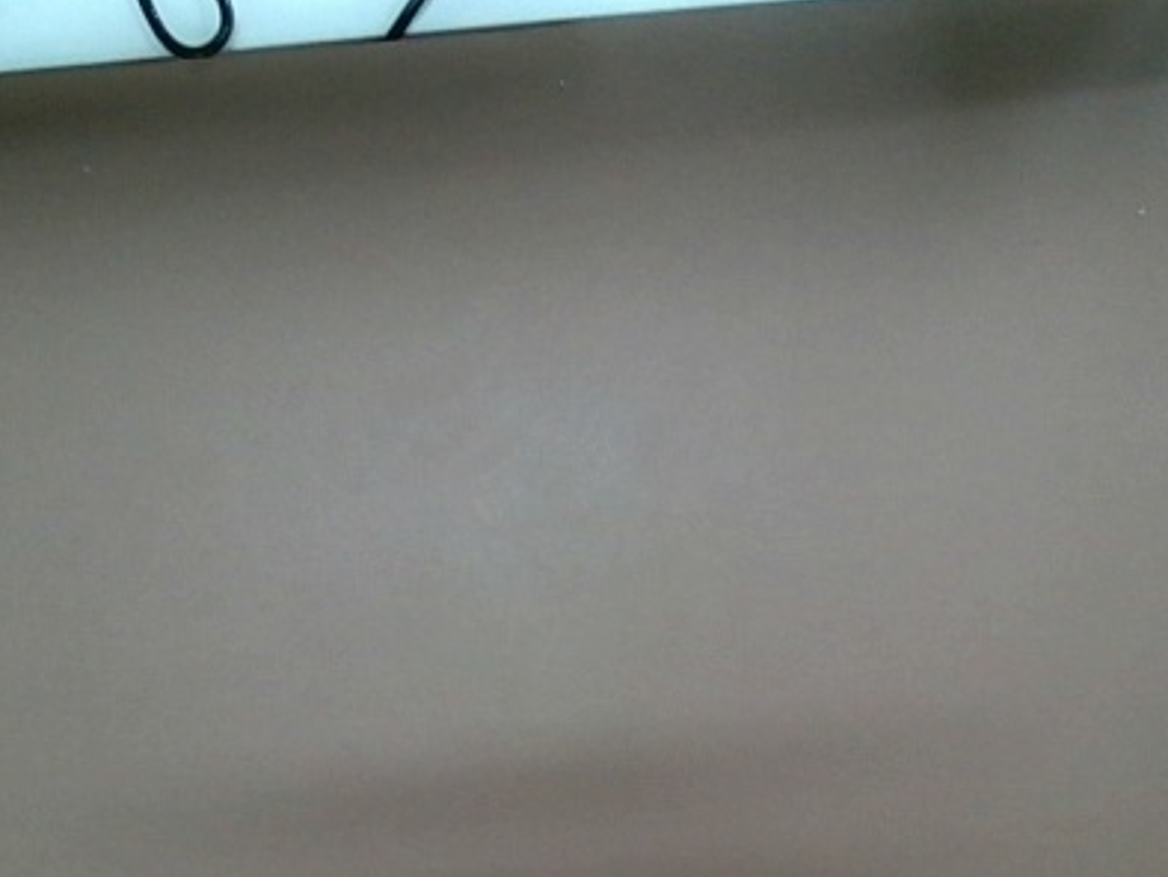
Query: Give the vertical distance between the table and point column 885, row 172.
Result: approximately 0.0 centimeters
